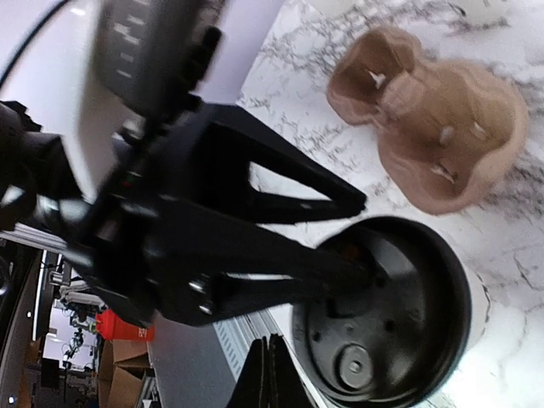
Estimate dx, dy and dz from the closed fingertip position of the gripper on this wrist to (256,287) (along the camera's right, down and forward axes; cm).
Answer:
(-0.5, -1.6, 2.5)

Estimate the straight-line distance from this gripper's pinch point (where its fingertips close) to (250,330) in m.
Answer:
0.300

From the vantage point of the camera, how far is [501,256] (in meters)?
0.149

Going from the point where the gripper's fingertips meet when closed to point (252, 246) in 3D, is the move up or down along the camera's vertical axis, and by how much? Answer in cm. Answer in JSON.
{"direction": "up", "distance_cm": 3.8}

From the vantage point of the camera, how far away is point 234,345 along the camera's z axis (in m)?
0.391

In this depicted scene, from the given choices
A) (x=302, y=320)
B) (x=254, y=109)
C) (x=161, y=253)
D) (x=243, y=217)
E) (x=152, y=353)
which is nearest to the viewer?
(x=161, y=253)

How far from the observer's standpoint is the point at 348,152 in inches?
11.99

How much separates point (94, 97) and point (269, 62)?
53.9 cm

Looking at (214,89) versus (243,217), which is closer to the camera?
(243,217)

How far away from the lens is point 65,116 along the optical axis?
0.071 meters

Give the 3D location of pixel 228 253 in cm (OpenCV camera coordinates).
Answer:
(-1.1, 1.5, 8.6)

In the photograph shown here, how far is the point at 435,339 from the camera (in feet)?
0.260

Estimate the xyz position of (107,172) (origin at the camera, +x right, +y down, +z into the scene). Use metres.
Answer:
(-0.057, -0.010, 0.096)

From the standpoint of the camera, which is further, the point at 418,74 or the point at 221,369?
the point at 221,369

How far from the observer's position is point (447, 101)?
192 mm

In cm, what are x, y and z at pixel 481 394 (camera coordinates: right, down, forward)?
(14.2, 12.7, 12.7)

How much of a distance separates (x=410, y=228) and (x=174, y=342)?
633 mm

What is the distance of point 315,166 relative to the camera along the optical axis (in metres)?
0.127

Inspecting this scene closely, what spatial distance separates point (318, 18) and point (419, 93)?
0.338 meters

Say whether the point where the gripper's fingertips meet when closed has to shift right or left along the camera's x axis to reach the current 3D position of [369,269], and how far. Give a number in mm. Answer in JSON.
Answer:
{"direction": "right", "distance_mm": 39}

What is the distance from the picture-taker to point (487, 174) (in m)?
0.135

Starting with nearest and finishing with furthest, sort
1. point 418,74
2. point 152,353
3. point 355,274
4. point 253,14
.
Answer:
1. point 355,274
2. point 418,74
3. point 253,14
4. point 152,353

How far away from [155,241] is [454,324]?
0.100 m

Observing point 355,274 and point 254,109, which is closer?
point 355,274

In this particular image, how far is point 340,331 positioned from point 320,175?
0.066 m

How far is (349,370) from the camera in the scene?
99mm

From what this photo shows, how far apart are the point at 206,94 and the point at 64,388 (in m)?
3.375
